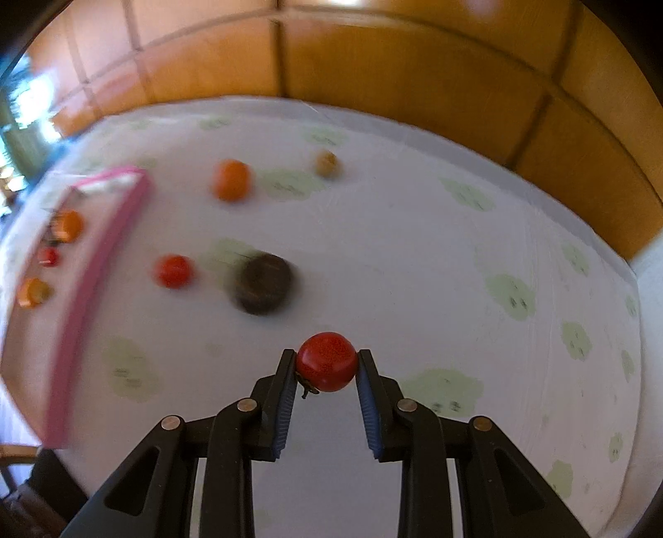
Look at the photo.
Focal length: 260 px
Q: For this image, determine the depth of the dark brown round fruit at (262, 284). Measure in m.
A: 0.160 m
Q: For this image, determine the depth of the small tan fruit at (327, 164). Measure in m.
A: 0.222 m
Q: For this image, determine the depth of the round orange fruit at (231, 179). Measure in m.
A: 0.197 m
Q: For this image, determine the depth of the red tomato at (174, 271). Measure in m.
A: 0.165 m
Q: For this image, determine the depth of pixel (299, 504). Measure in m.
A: 0.118 m
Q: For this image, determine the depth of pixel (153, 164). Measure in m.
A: 0.250 m
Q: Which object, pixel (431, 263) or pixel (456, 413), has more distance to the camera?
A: Pixel (431, 263)
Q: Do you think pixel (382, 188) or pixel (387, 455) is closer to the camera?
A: Pixel (387, 455)
